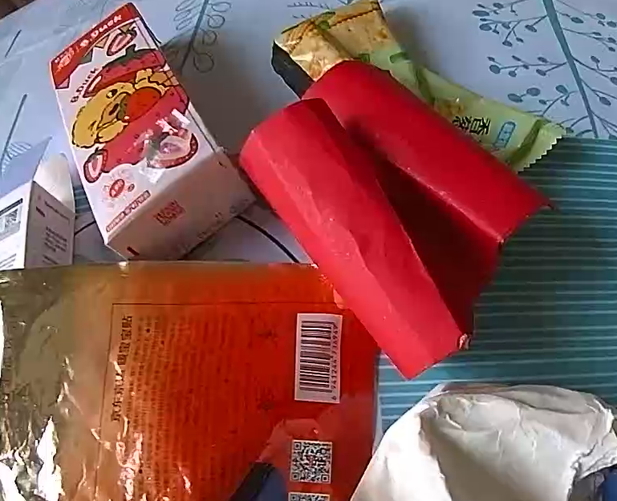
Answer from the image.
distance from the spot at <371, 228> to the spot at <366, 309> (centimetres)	2.1
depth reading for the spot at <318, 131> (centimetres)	14.3
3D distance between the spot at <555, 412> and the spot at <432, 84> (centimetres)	14.2
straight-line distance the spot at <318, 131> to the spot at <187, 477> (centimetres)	10.7
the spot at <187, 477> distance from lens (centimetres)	13.2
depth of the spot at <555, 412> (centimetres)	9.6
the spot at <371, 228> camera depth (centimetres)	12.7
